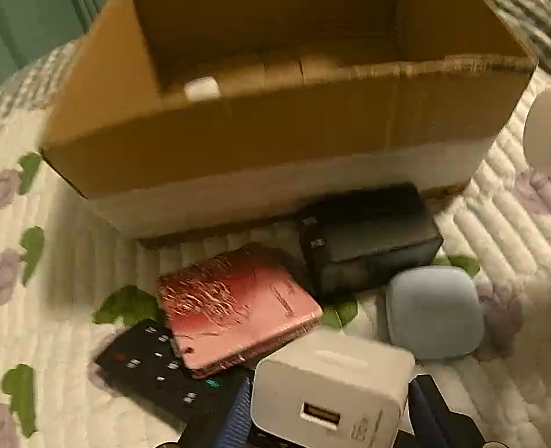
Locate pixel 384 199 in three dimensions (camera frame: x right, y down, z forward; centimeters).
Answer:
(5.3, -1.3, 17.1)

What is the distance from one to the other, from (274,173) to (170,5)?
19.7cm

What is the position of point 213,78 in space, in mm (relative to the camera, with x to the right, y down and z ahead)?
(-55, -126, 286)

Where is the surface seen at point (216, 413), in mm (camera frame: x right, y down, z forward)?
(-17, 50, 86)

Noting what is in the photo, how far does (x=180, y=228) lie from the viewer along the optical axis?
0.190m

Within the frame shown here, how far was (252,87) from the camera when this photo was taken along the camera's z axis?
0.117m

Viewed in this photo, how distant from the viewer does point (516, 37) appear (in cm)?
11.7

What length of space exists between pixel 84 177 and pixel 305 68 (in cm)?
20.1

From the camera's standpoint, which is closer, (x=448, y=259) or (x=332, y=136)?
(x=332, y=136)

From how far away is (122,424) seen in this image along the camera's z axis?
0.136m

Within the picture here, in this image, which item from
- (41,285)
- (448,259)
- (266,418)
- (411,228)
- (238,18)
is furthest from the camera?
(238,18)

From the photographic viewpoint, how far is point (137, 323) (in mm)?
183

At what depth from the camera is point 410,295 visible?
0.526 ft

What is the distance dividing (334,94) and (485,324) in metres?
0.131

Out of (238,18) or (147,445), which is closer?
(147,445)

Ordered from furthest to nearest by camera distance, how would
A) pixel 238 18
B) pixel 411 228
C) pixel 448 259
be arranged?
pixel 238 18
pixel 448 259
pixel 411 228

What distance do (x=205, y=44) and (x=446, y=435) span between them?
0.314m

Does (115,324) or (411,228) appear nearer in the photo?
(411,228)

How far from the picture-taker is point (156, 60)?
28.1cm

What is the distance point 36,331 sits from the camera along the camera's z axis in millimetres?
179

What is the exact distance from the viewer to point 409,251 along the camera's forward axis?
156 millimetres

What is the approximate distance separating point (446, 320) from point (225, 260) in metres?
0.118

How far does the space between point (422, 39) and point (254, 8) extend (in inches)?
5.22
